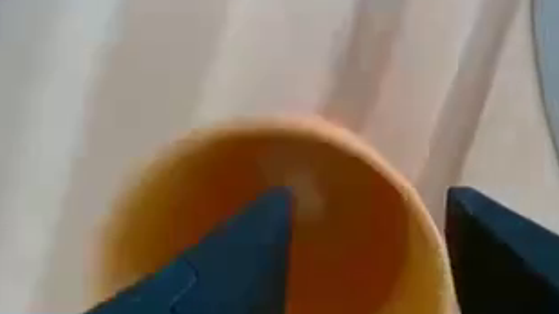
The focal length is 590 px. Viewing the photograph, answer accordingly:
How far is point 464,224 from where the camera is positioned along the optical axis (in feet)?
0.305

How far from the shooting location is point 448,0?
217 millimetres

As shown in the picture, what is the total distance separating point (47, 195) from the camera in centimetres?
24.4

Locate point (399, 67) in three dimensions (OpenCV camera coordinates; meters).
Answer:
(0.047, -0.035, 0.222)

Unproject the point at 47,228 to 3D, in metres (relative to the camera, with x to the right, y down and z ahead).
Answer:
(-0.094, 0.029, 0.246)

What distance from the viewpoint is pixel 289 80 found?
0.746ft

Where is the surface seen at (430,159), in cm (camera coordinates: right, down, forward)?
(5.9, 0.1, 22.6)

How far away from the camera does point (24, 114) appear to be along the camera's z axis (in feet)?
0.788

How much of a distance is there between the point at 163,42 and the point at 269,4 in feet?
0.146

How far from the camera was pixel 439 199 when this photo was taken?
22.8 cm

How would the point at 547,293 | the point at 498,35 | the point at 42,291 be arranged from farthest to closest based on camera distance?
the point at 42,291 > the point at 498,35 > the point at 547,293

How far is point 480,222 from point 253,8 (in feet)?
0.522

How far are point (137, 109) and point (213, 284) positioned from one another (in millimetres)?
177

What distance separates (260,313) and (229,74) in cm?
16.3

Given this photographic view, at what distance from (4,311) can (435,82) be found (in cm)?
19.9

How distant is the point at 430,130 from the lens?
0.224 m

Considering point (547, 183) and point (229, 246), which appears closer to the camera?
point (229, 246)

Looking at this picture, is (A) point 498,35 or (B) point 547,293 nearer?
(B) point 547,293

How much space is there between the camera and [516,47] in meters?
0.216

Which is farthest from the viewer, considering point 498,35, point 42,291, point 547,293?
point 42,291

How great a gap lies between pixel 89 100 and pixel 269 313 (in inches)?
6.96

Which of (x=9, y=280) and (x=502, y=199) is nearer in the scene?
(x=502, y=199)

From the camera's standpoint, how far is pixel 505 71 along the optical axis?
218mm
